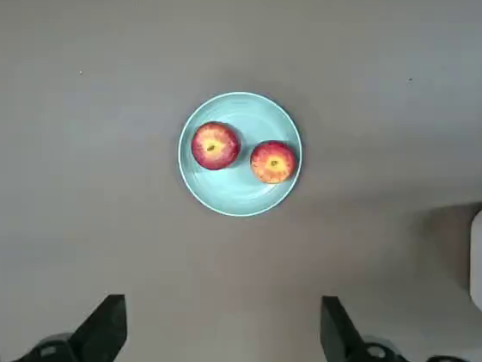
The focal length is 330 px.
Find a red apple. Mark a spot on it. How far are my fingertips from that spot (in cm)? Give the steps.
Where the fingertips would meet: at (225, 301), depth ≈ 15.6 cm
Red apple: at (216, 144), depth ≈ 49.1 cm
Forward = object depth − fingertip depth = 49.1 − 15.6 = 33.5 cm
Right of the fingertips ≈ -3.1 cm
Down from the fingertips ≈ -12.1 cm
Straight-line distance = √(forward² + right² + down²) = √(33.5² + (-3.1)² + (-12.1)²) = 35.8 cm
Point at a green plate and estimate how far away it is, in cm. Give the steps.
Position in the image: (230, 190)
Edge pixels: (240, 92), (240, 216)
Apparent span = 216 − 92 = 124 px
Real span ≈ 20.1 cm
Distance = focal length × real span ÷ apparent span = 330 × 20.1 ÷ 124 = 53.5 cm
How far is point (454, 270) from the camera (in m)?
0.577
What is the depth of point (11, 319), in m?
0.640
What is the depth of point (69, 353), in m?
0.095
